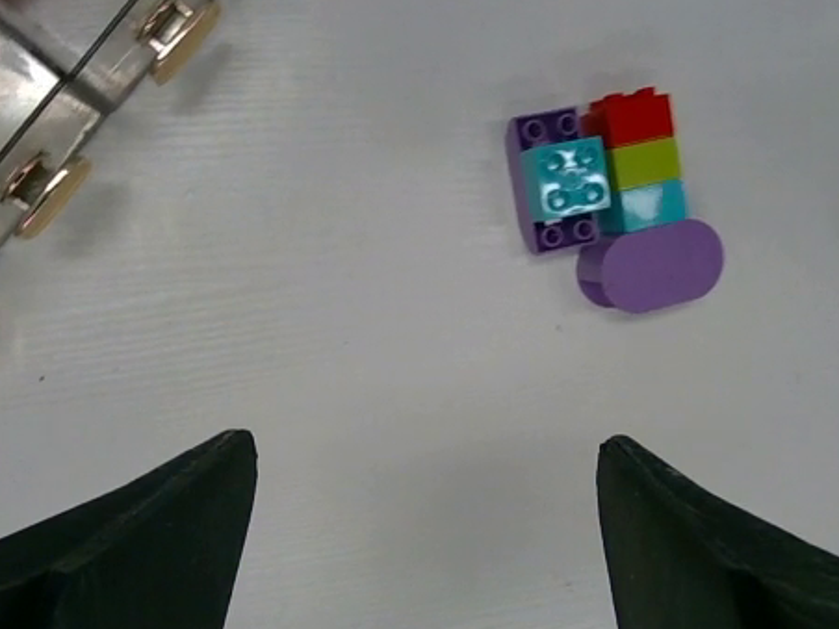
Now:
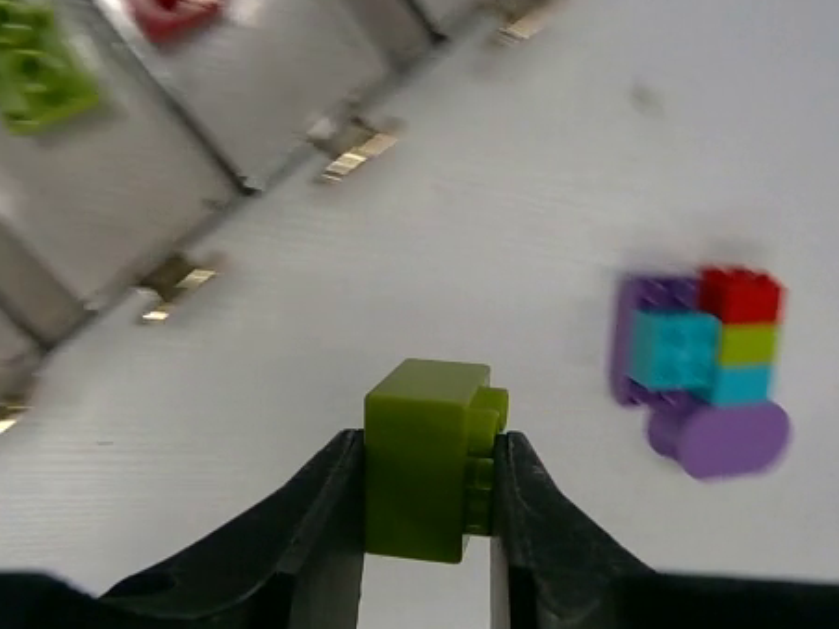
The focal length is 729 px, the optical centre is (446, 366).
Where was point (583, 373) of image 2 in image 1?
[493, 237]
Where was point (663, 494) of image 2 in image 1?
[616, 352]
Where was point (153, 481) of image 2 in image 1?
[81, 409]
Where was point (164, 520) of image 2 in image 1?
[100, 447]
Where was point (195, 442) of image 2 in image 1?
[114, 364]
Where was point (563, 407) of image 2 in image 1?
[480, 274]
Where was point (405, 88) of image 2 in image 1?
out of view
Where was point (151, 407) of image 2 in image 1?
[63, 335]
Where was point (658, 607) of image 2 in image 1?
on the gripper
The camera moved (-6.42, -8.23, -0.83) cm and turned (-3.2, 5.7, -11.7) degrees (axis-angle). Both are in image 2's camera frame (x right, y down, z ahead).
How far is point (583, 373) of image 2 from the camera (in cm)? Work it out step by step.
Same point in image 1: (493, 237)
Lens distortion: small
Corrected for the turn = (493, 237) rotated by (3.2, -5.7, 11.7) degrees = (451, 200)
Disparity in y = 200 - 373 = -173 px
Pixels from centre = 200 - 366 = -166 px
Depth = (focal length * move down - pixels from centre * move ahead) / disparity = (729 * (-8.23) - (-166) * (-0.83)) / (-173) = (-5999.67 - 137.78) / (-173) = -6137.45 / (-173) = 35.5 cm
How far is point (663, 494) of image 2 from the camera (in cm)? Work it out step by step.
Same point in image 1: (616, 352)
Lens distortion: small
Corrected for the turn = (616, 352) rotated by (3.2, -5.7, 11.7) degrees = (545, 339)
Disparity in y = 339 - 494 = -155 px
Pixels from centre = 339 - 366 = -27 px
Depth = (focal length * move down - pixels from centre * move ahead) / disparity = (729 * (-8.23) - (-27) * (-0.83)) / (-155) = (-5999.67 - 22.41) / (-155) = -6022.08 / (-155) = 38.9 cm
